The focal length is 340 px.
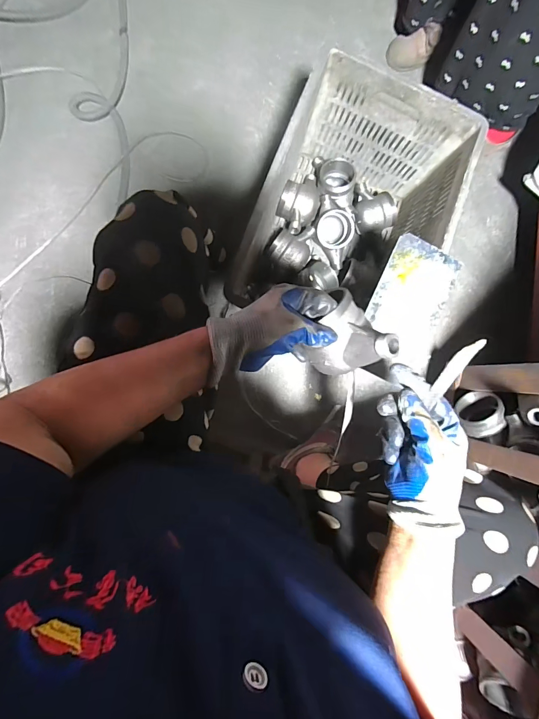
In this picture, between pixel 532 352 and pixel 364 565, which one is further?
pixel 532 352

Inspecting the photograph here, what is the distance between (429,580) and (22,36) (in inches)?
47.27

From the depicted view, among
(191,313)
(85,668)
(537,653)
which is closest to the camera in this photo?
(85,668)

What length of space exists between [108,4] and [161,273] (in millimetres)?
856

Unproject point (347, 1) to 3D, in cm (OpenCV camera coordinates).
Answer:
(19.6, -89.7, 85.5)

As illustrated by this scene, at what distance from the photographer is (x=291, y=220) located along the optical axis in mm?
740

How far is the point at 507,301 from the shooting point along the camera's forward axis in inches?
33.64

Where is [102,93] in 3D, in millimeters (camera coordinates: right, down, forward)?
(-370, -589, 754)

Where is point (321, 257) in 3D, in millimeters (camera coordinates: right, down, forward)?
(125, -246, 823)

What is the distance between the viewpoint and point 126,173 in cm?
75.5

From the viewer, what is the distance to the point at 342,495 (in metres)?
0.453

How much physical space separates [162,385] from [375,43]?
1.040 meters

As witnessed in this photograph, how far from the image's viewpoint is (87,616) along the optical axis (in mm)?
146

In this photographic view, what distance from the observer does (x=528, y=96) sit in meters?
0.681

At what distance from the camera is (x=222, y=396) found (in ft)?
2.429

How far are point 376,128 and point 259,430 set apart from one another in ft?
2.165

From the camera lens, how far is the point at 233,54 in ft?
2.644

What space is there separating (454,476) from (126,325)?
1.148 ft

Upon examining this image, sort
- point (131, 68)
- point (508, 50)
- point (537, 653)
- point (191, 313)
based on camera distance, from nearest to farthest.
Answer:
point (191, 313), point (537, 653), point (508, 50), point (131, 68)

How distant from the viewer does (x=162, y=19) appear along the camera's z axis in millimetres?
779

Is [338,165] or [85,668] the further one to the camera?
[338,165]

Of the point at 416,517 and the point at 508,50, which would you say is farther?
the point at 508,50

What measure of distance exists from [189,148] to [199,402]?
0.651 m
